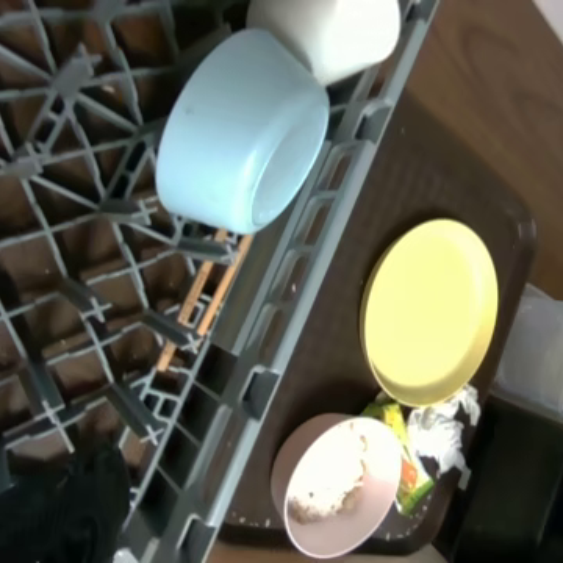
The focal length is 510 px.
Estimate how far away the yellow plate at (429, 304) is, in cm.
49.4
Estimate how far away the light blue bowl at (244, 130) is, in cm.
27.4
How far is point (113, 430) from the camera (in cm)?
34.2
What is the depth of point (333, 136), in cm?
36.1
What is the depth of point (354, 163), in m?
0.327
